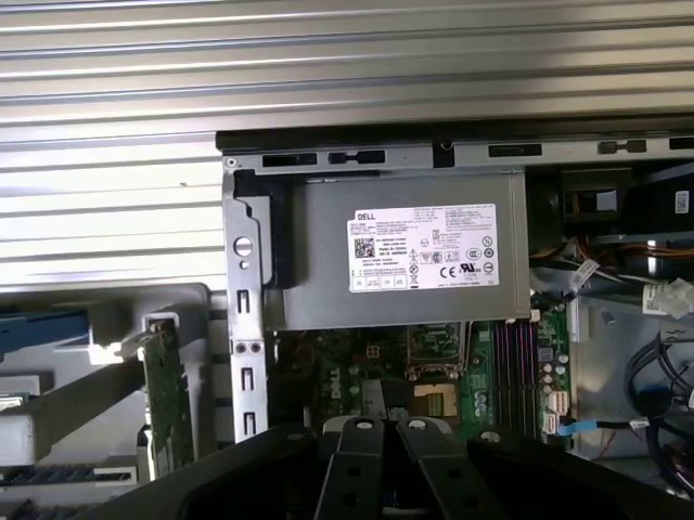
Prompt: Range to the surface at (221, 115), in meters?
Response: 0.373 m

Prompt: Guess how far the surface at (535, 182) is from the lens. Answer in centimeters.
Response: 37.2 cm

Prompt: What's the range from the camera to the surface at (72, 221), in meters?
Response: 0.378 m

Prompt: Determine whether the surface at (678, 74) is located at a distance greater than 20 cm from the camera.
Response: yes

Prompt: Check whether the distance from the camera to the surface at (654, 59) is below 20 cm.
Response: no

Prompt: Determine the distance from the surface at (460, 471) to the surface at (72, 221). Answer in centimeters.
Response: 40.2 cm

